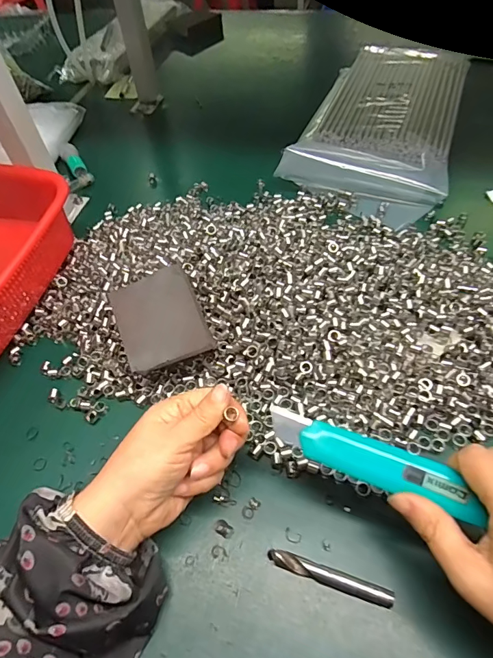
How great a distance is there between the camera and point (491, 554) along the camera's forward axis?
206mm

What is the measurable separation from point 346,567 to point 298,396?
0.127 meters

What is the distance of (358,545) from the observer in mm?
285

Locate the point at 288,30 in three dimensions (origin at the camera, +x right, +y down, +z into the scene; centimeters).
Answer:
(9.4, -66.3, 93.6)

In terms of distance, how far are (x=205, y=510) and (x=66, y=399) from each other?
163 mm

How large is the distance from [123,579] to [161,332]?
6.95 inches

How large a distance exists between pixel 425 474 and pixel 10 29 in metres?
1.368

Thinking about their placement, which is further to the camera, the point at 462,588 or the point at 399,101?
the point at 399,101

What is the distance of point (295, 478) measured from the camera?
316 millimetres

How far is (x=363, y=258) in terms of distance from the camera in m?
0.408

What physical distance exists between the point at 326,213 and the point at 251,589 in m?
0.397

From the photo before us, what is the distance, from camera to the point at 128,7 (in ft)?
2.086

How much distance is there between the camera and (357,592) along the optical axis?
0.262 metres

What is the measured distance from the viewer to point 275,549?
281 mm

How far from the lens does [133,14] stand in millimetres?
646

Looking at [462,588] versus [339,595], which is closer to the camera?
[462,588]

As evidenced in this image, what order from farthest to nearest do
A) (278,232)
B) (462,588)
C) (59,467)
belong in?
(278,232) → (59,467) → (462,588)

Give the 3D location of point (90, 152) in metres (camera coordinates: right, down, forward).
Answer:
(-0.244, -0.276, 0.659)

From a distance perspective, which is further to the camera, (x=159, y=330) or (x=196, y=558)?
(x=159, y=330)

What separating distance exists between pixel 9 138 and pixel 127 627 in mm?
466

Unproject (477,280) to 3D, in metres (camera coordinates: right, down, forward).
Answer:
(0.216, -0.045, 0.393)

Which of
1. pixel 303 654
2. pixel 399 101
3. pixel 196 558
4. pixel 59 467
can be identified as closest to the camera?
pixel 303 654

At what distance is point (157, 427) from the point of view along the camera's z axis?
0.272 m
